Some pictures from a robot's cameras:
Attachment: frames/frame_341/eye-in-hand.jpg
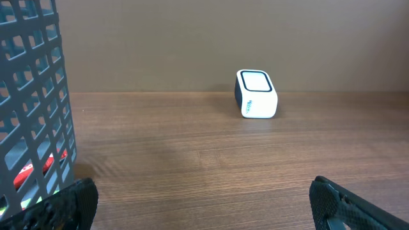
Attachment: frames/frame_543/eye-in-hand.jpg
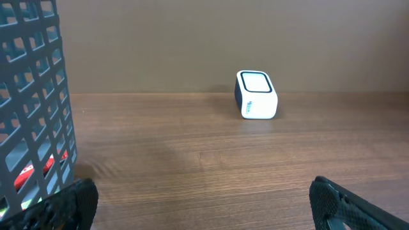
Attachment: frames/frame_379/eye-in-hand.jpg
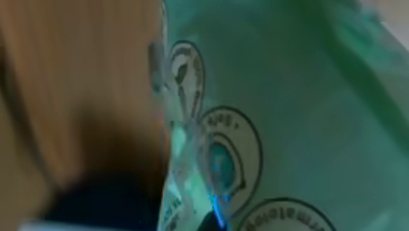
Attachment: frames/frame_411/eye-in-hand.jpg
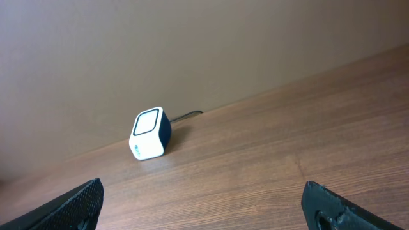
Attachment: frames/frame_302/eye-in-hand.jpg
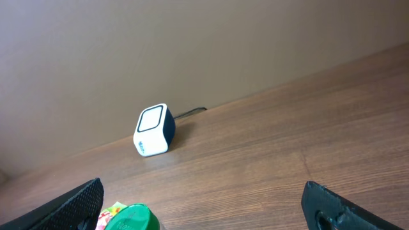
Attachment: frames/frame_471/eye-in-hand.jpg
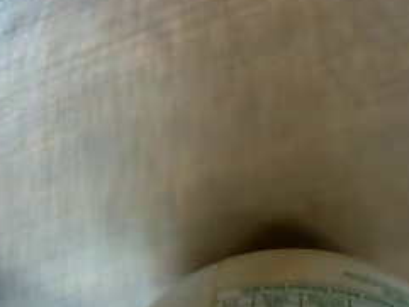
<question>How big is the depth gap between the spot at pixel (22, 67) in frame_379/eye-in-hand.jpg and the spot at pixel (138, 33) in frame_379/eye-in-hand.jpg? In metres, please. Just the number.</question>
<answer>0.084</answer>
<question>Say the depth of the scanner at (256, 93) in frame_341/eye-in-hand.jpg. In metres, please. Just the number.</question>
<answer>0.499</answer>
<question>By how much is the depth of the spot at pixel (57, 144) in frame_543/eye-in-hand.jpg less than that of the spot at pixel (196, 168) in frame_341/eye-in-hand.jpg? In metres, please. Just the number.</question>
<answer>0.105</answer>
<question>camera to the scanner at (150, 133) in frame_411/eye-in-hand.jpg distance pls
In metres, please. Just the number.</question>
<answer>0.510</answer>
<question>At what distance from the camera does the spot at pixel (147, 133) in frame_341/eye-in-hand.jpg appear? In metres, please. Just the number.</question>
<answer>0.433</answer>
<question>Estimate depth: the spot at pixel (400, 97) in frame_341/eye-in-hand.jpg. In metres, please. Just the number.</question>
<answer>0.722</answer>
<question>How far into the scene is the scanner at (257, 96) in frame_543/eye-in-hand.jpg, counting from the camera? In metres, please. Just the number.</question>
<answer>0.498</answer>
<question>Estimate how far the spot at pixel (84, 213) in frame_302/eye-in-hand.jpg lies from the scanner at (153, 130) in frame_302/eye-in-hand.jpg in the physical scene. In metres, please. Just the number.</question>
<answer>0.437</answer>
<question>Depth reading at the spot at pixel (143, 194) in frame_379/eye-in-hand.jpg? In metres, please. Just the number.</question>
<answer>0.397</answer>
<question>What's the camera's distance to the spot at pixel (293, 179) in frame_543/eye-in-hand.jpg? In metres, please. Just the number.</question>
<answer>0.349</answer>
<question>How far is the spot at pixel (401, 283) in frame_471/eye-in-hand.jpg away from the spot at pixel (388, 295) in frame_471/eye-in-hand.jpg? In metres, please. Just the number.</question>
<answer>0.008</answer>
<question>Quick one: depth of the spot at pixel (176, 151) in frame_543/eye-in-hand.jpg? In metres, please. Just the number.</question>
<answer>0.393</answer>
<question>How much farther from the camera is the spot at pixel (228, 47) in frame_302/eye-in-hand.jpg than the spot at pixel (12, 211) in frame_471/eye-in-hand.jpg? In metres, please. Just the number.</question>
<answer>0.439</answer>
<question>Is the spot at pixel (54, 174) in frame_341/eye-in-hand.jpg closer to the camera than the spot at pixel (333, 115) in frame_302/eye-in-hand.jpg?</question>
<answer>Yes.</answer>
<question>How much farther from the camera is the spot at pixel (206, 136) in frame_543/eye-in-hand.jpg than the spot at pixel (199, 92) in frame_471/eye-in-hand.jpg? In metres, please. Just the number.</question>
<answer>0.345</answer>
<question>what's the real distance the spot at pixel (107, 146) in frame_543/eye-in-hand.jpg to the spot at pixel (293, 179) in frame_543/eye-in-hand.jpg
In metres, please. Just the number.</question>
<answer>0.339</answer>
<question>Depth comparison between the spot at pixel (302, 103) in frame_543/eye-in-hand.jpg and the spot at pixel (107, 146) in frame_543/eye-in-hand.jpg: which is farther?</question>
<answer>spot at pixel (302, 103) in frame_543/eye-in-hand.jpg</answer>
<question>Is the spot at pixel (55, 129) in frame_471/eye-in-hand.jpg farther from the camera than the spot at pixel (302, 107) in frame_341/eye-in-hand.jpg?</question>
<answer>No.</answer>
